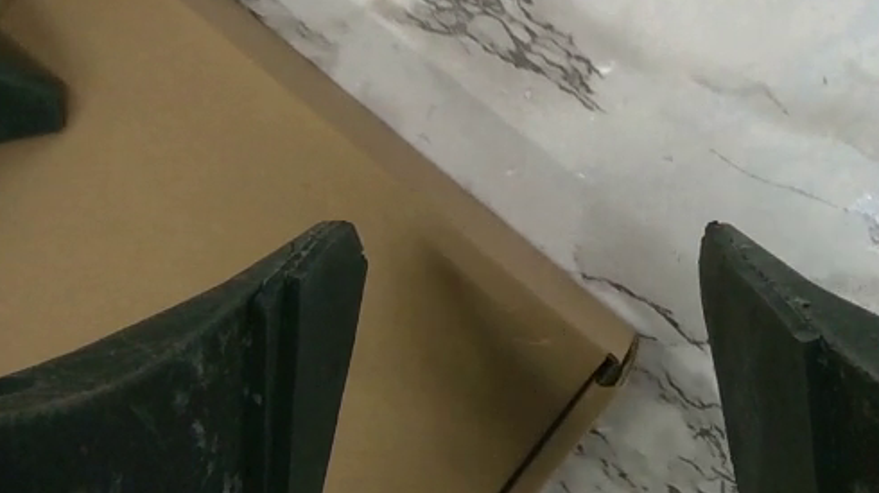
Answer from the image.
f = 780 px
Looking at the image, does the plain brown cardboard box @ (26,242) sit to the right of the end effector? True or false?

false

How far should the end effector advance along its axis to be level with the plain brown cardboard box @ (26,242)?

2.2cm

